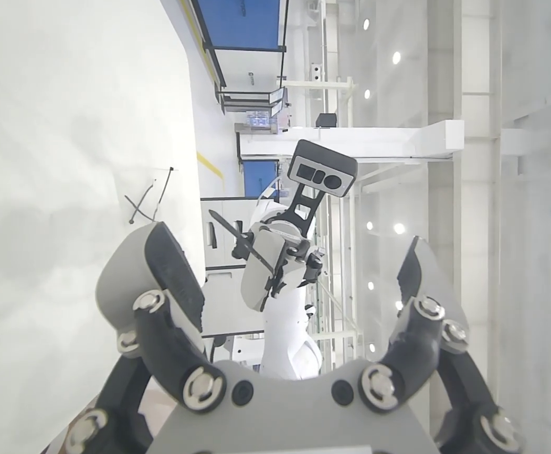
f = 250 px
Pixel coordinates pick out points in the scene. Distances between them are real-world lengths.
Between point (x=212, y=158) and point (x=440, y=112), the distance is 353 cm.
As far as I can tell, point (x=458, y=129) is 324 cm from the camera.
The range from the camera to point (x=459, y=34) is 284 cm.
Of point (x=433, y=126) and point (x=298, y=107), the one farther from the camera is point (x=298, y=107).
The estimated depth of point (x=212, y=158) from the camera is 309 cm.
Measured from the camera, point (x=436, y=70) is 333 cm away.
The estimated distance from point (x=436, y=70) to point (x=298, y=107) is 227 cm.
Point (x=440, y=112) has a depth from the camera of 348 cm.
